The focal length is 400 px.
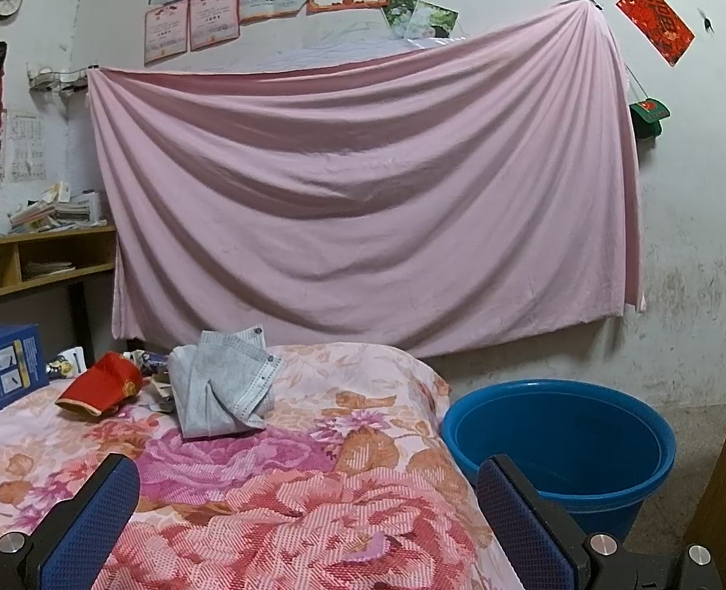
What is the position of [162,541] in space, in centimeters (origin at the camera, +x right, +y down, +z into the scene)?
(-9.2, 11.7, 14.7)

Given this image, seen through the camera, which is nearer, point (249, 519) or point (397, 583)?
point (397, 583)

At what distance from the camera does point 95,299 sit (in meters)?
1.395

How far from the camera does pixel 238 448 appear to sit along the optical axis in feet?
0.832

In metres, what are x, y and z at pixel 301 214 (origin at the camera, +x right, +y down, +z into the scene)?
(-0.187, -0.254, 1.243)

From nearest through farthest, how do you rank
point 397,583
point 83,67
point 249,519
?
point 397,583, point 249,519, point 83,67

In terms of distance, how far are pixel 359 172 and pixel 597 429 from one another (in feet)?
3.227

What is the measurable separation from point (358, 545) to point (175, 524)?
0.094 metres

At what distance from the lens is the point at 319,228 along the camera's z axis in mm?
1247

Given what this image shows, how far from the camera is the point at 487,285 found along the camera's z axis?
1.197 metres

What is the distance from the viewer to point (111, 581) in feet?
0.370

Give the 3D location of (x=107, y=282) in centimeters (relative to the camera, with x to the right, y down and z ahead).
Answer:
(-100.4, -7.5, 137.3)

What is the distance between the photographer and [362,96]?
1.159 m

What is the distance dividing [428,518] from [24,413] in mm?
370

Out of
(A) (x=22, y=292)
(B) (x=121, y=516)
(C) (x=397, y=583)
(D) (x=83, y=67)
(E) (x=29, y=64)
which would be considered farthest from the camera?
(D) (x=83, y=67)

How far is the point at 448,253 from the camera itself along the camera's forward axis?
3.987 ft

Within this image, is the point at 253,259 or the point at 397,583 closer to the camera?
the point at 397,583

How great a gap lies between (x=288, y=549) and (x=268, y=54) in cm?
145.3

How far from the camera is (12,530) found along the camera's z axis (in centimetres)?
12.8

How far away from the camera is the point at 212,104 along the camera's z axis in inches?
46.09

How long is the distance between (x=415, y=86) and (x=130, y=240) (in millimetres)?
1066

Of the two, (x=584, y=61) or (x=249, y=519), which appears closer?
(x=249, y=519)

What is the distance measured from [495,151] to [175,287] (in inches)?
43.91
